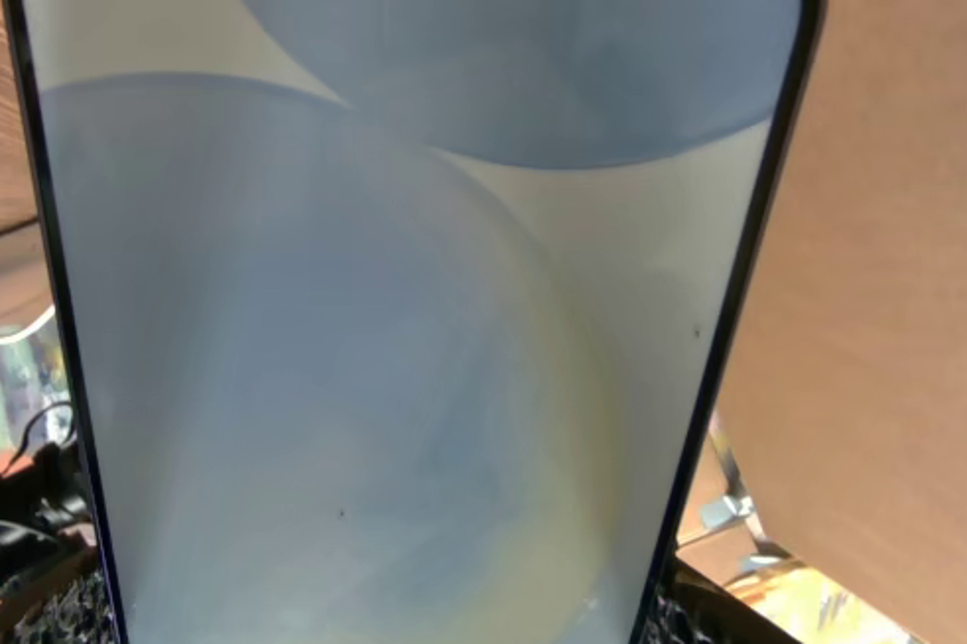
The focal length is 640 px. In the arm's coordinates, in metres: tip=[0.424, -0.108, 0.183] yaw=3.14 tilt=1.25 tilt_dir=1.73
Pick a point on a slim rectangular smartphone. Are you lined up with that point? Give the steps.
Slim rectangular smartphone: at (402, 203)
Going straight down, the gripper lands at: (383, 581)
Error right in the picture ≈ 0.025 m
Error up in the picture ≈ 0.021 m
Picture right, in the arm's axes = (cos(yaw), sin(yaw)) = (cos(3.14), sin(3.14)) = (-1.000, 0.002)
Picture up, in the arm's axes = (-sin(yaw), cos(yaw)) = (-0.002, -1.000)
Move = error right · picture right + error up · picture up = 0.025 · (-1.000, 0.002) + 0.021 · (-0.002, -1.000) = (-0.025, -0.021) m
Goal = tip + move = (0.424, -0.108) + (-0.025, -0.021) = (0.399, -0.129) m
Length of the move = √((-0.025)² + (-0.021)²) = 0.033 m
Lined up (within 0.02 m)? 0.033 ≥ 0.02, so no
